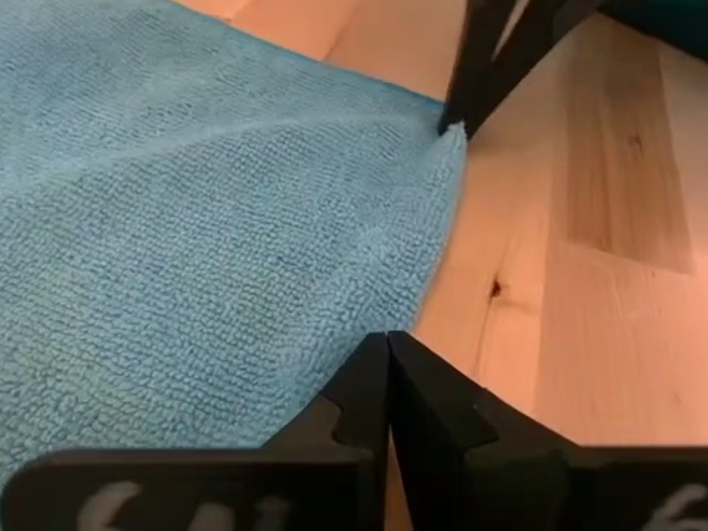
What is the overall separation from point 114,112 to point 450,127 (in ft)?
0.36

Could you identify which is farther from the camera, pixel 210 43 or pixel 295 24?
pixel 295 24

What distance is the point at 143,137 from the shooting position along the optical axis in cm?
14.6

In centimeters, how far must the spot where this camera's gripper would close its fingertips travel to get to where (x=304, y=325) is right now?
2.0

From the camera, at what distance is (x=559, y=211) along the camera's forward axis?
15.1 cm

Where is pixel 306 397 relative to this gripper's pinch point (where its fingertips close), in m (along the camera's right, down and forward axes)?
(-0.017, 0.009, -0.004)

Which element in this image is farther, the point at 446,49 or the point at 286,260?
the point at 446,49

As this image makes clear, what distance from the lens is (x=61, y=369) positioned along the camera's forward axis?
0.10m

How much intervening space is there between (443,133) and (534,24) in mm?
40

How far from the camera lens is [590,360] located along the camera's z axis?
0.395ft

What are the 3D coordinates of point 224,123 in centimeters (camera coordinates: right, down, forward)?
(-4.2, -4.6, 15.3)

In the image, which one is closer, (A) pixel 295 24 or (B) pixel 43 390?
(B) pixel 43 390

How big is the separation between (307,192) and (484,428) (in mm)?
94

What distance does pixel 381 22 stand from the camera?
20.7 centimetres

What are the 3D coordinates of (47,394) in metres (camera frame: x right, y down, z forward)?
(-0.066, 0.028, 0.100)

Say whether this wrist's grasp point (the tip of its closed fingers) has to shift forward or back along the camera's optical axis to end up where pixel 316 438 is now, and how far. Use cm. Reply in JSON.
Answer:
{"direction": "back", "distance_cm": 5.0}

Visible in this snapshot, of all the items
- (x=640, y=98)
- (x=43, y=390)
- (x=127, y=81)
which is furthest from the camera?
(x=640, y=98)

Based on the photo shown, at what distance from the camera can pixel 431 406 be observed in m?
0.07

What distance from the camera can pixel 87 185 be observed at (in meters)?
0.13

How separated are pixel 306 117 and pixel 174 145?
0.143 ft

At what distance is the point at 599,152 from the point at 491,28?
6.1 cm

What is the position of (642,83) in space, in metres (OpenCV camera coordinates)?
(0.119, -0.075, 0.200)

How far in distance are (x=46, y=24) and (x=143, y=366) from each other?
5.51 inches

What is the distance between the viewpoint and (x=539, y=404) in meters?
0.11

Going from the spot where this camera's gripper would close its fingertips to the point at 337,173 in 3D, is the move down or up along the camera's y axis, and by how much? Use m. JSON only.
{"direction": "up", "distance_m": 0.048}

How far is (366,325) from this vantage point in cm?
11.7

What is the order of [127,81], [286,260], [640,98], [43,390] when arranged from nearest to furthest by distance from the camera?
[43,390] < [286,260] < [127,81] < [640,98]
